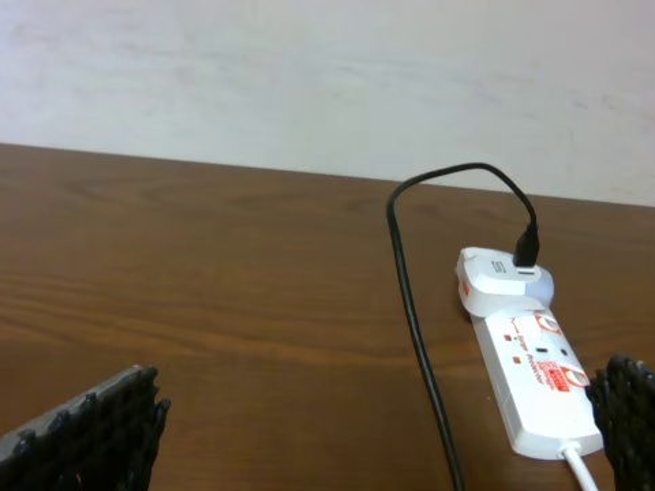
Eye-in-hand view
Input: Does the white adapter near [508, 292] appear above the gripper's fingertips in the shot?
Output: Yes.
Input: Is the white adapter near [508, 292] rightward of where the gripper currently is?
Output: Yes.
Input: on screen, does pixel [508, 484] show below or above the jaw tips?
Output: Below.
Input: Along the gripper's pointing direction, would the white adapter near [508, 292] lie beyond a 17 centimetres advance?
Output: Yes.
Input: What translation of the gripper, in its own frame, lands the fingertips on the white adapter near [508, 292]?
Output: Right 10.9 centimetres; down 10.7 centimetres; forward 22.6 centimetres.
